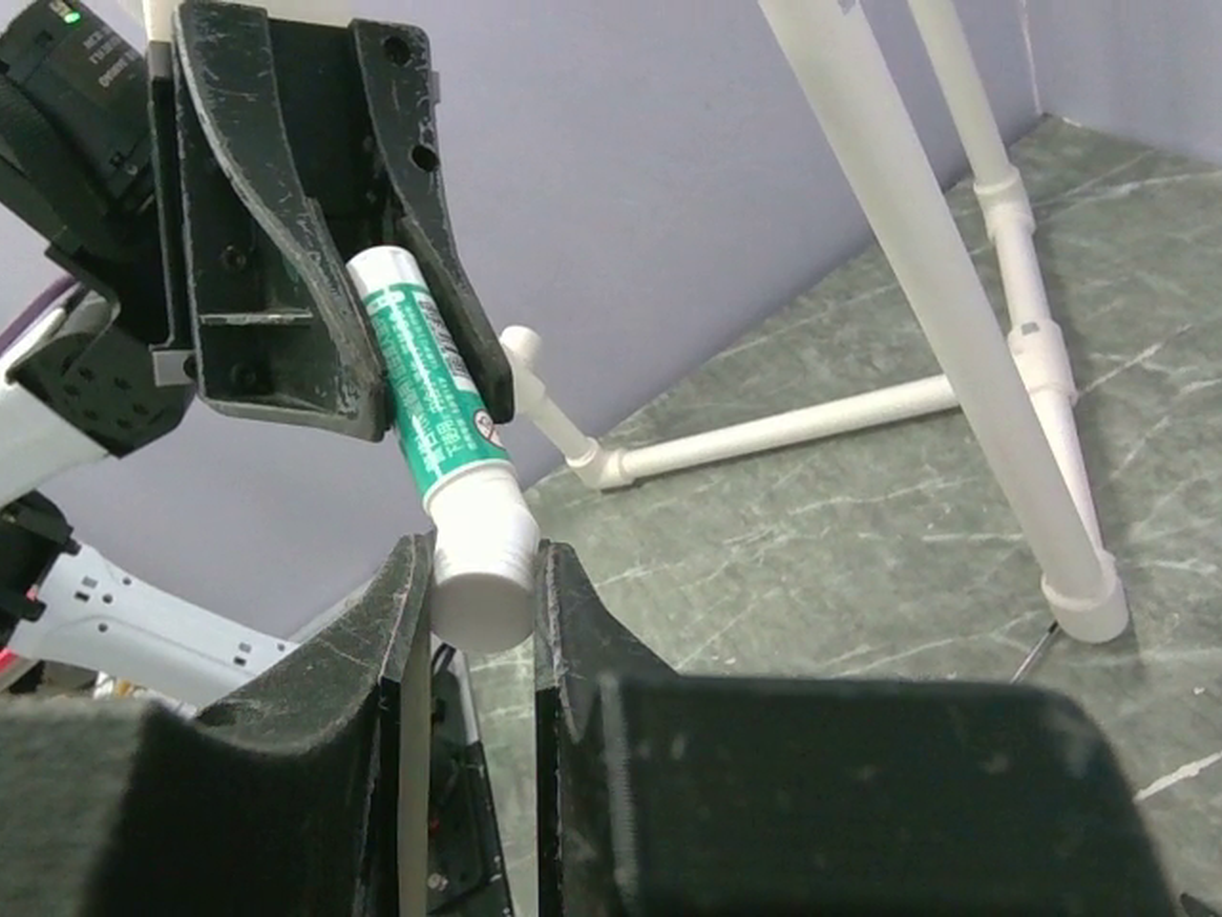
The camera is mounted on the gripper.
To pick up the small white cap at x=484, y=616, how wide is it across? -> roughly 0.6 in
How long is the small white cap at x=484, y=616 in reality? -> I'd guess 1.4 in.
What depth would a depth sensor at the camera report for the small white cap at x=484, y=616? -> Roughly 5.3 in from the viewpoint.
